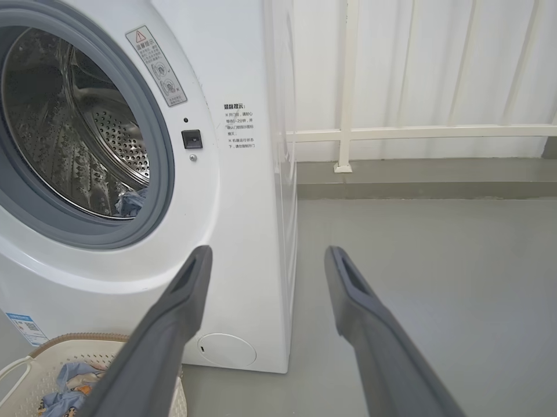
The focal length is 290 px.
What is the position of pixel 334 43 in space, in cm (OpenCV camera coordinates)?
(19.0, -55.4, 95.9)

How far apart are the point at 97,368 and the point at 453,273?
84.7 cm

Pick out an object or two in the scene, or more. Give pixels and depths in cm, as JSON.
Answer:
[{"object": "white railing", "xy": [438, 131], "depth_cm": 105.1}]

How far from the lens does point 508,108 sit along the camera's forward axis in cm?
102.9

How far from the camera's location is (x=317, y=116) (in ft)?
3.566

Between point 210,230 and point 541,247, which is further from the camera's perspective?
point 541,247

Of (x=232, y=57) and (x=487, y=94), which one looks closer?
(x=232, y=57)

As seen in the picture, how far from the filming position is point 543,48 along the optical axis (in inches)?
37.04

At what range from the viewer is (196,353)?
0.528m

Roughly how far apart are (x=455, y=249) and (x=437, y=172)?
395mm

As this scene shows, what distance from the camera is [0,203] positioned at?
1.370ft

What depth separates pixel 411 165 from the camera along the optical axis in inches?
46.44

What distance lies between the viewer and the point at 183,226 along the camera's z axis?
1.315ft

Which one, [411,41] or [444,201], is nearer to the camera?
[411,41]

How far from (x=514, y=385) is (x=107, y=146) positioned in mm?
1000

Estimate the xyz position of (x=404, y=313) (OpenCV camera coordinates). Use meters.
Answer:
(0.287, 0.240, 0.663)

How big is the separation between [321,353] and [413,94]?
3.053 ft

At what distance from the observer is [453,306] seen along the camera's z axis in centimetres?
67.4
